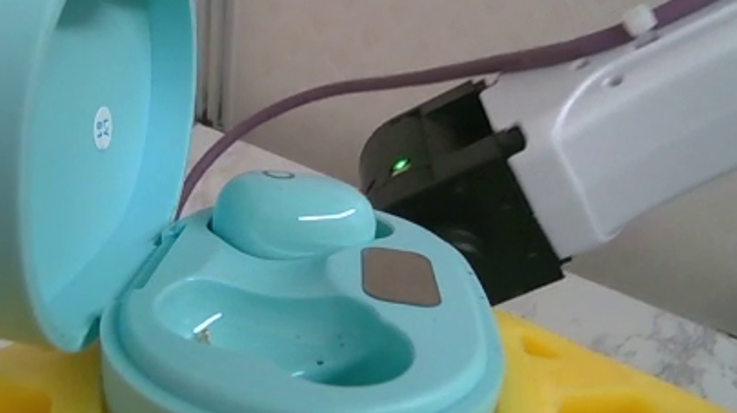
**Does moving the charging case at pixel (302, 401) to where the seated teal earbud is mean moving it farther from the camera or closer to the camera? Answer in JSON.**
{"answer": "farther"}

**For a robot that picked up the white sticker, which way would it carry it to reach the seated teal earbud, left or right in the frame? Answer in JSON.**
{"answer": "right"}

**Across the image, toward the white sticker, which way does the charging case at pixel (302, 401) need to go? Left or right? Answer in JSON.**
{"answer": "left"}

**Judging by the image, which way, down or up, should the seated teal earbud go to reach the white sticker? Answer in JSON.**
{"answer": "up"}

**For the charging case at pixel (302, 401) to reach the white sticker, which vertical direction in the image does it need to move? Answer in JSON.**
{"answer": "up"}

